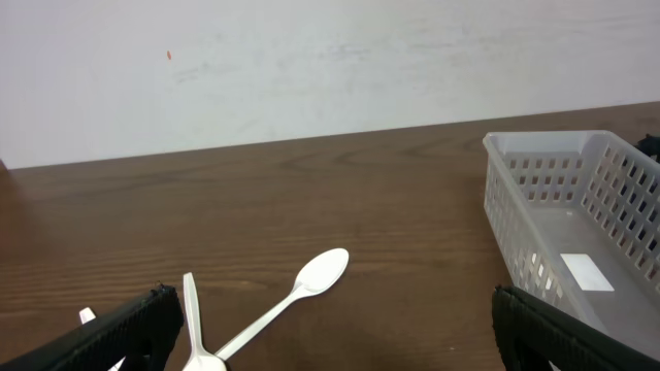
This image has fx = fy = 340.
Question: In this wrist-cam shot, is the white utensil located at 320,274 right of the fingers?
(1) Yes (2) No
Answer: 2

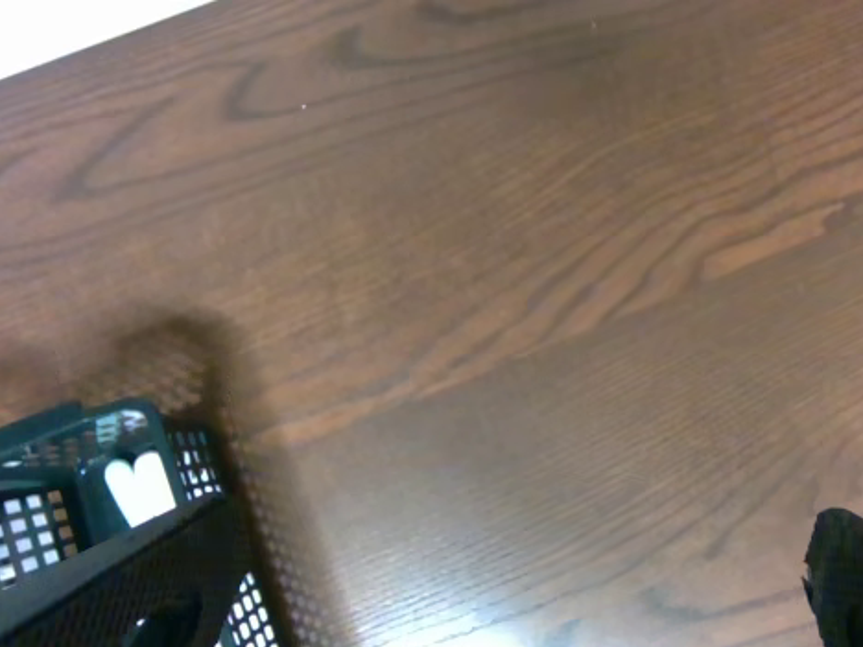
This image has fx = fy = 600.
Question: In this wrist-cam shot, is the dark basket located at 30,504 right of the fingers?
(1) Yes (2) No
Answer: 2

